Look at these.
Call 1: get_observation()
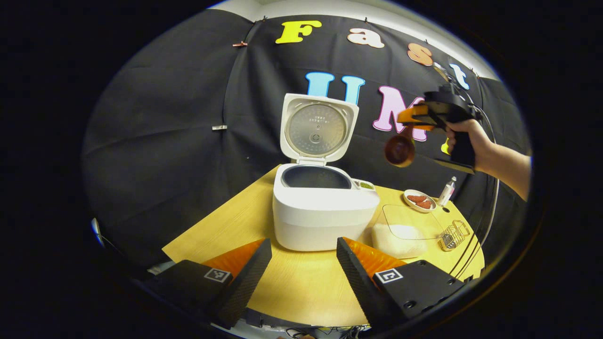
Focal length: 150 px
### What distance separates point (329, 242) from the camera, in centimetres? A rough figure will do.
30 centimetres.

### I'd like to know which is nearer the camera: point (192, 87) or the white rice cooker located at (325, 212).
The white rice cooker located at (325, 212).

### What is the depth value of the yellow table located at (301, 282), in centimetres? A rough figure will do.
24 centimetres.

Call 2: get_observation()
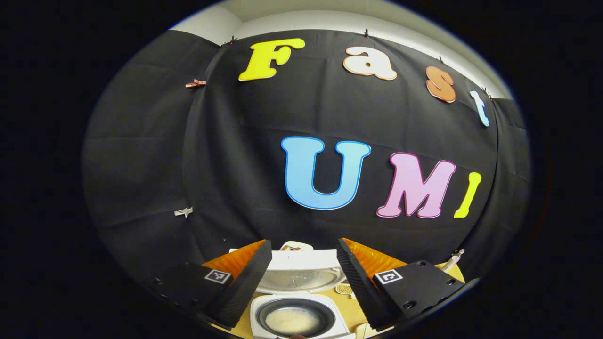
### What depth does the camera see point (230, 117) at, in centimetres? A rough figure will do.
57 centimetres.

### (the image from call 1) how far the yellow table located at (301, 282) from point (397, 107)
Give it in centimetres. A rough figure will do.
93 centimetres.

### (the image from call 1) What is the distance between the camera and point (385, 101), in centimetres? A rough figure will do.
63 centimetres.

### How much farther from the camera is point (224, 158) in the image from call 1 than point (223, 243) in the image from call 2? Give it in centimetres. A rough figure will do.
24 centimetres.

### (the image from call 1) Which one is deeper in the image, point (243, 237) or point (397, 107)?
Point (397, 107).

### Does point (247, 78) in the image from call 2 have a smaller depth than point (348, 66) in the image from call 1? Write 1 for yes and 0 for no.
1

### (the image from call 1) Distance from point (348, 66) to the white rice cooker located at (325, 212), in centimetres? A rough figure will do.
86 centimetres.

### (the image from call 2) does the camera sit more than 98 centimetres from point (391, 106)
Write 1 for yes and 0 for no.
0

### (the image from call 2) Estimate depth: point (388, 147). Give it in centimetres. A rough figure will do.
49 centimetres.

